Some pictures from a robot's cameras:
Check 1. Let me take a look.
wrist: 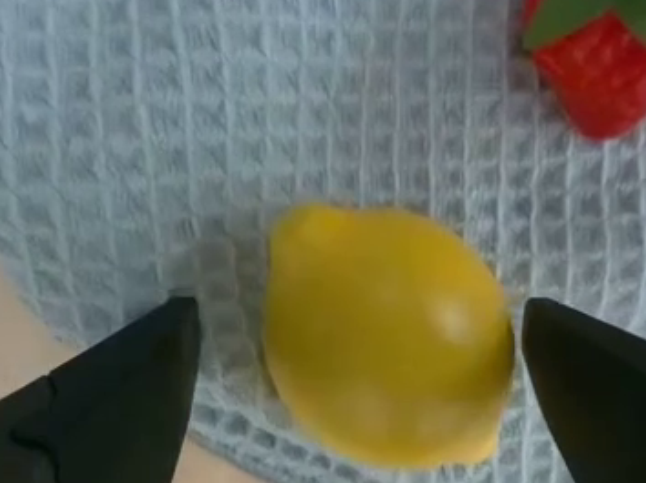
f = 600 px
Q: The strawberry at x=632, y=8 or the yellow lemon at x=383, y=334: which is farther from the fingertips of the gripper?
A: strawberry
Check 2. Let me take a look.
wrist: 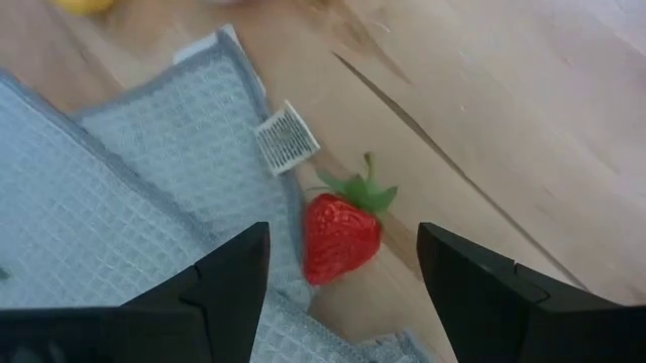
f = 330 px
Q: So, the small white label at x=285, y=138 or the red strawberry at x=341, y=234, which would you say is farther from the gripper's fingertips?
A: small white label
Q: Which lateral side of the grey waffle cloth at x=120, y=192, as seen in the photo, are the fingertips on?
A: right
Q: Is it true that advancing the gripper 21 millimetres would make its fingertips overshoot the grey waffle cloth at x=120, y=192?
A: No
